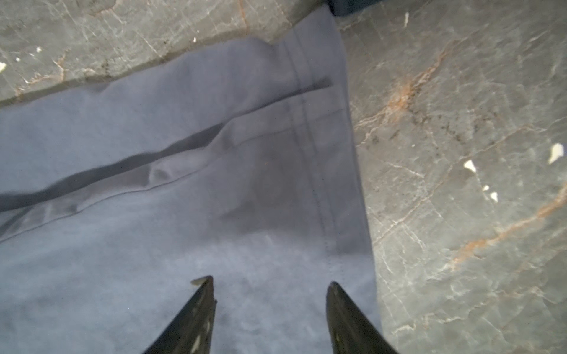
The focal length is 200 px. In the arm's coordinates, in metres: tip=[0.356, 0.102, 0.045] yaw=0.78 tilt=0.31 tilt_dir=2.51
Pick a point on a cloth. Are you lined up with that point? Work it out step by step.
Cloth: at (176, 173)
Spot straight below the gripper: (272, 253)
Gap right in the image ≈ -0.055 m
Gap up in the image ≈ 0.048 m
Image right, in the arm's axes = (cos(yaw), sin(yaw)) = (cos(0.78), sin(0.78)) = (0.711, 0.703)
Image up, in the arm's axes = (-sin(yaw), cos(yaw)) = (-0.703, 0.711)
Move = gap right × image right + gap up × image up = -0.055 × (0.711, 0.703) + 0.048 × (-0.703, 0.711) = (-0.073, -0.005) m
New position = tip + move = (0.356, 0.102) + (-0.073, -0.005) = (0.283, 0.097) m
Length of the move = √((-0.073)² + (-0.005)²) = 0.073 m
Lined up (within 0.02 m)? 0.073 ≥ 0.02, so no
